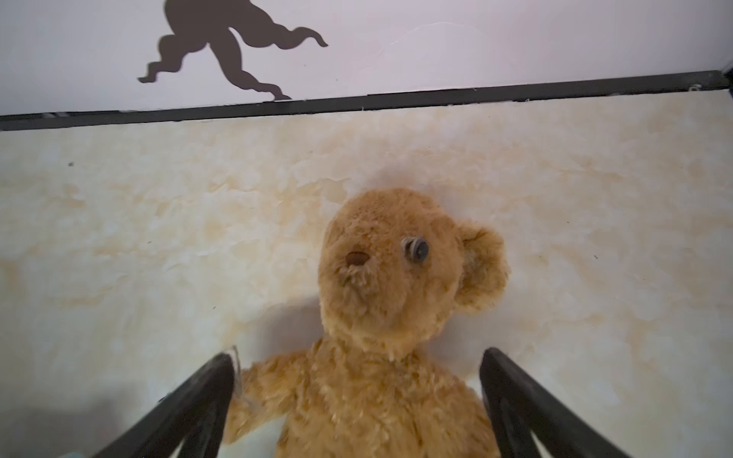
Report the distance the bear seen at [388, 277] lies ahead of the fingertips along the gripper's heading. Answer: about 2.1 inches
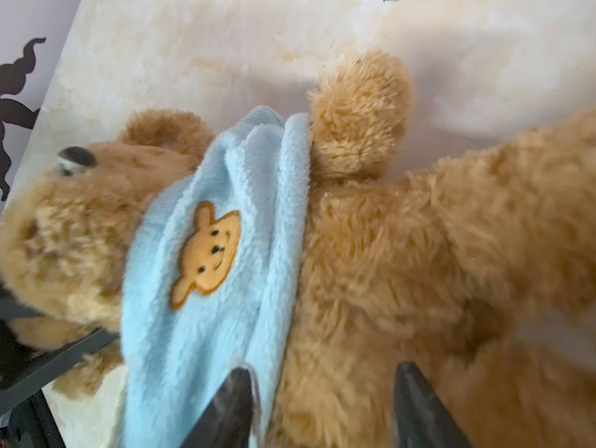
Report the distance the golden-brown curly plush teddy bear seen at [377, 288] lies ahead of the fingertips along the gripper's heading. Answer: about 1.2 inches
